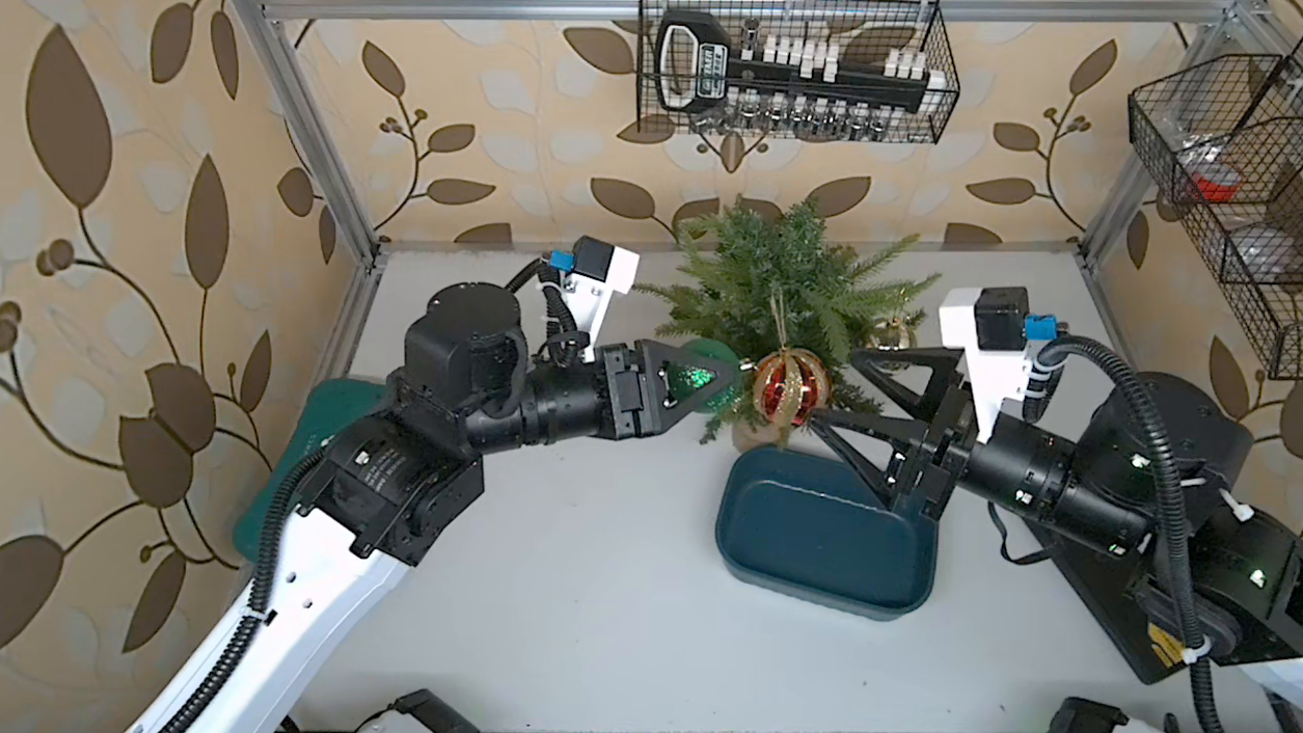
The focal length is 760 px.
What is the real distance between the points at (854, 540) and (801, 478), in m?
0.098
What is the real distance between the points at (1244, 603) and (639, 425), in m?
0.360
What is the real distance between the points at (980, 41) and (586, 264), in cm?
71.0
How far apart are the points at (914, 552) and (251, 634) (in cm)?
72.0
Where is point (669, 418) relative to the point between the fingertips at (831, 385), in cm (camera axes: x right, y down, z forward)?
-11.5, 2.1, -2.0
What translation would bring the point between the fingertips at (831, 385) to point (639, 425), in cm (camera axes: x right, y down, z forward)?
-13.6, 2.5, -2.1
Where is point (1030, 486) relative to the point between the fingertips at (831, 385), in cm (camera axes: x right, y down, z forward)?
10.8, 5.6, -7.5
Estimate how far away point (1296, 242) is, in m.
0.810
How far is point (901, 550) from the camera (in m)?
0.915
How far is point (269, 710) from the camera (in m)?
0.410
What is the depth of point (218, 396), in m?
0.904
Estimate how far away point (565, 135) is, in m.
1.104
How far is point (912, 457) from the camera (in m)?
0.465
